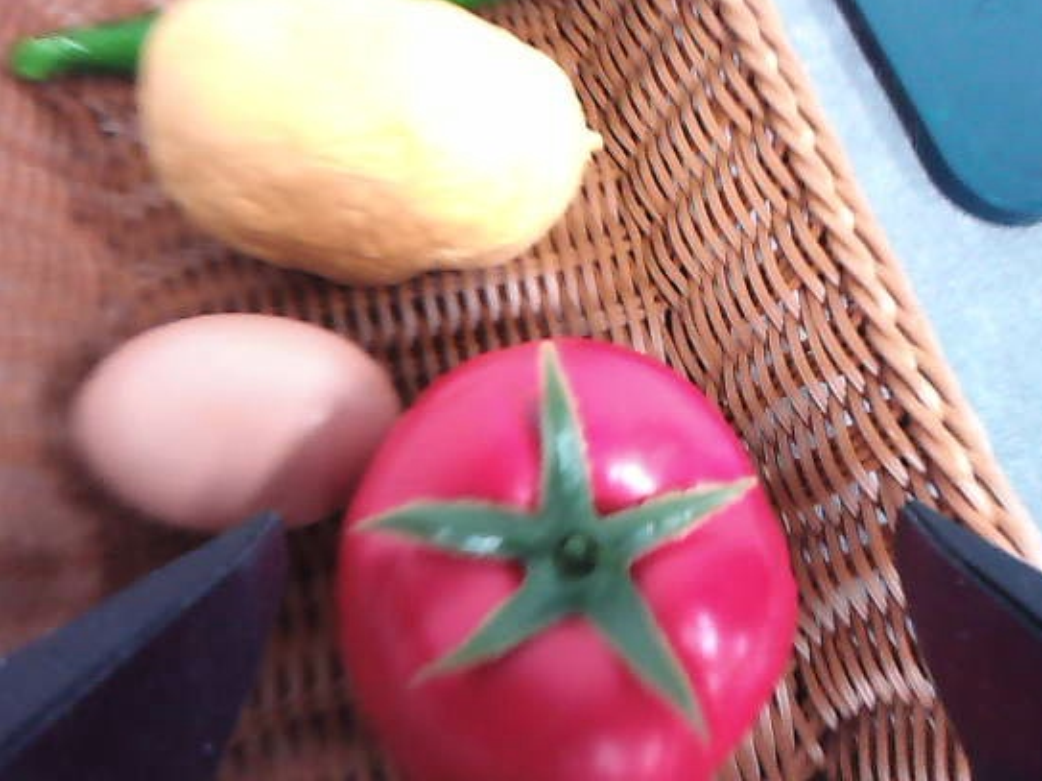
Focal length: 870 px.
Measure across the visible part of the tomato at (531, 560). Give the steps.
True size ≈ 7.3 cm
Endpoints: (340, 560), (787, 560)
Apparent size = 787 - 340 = 447 px
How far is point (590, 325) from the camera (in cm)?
22.2
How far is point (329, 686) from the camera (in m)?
0.182
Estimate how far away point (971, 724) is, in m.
0.103
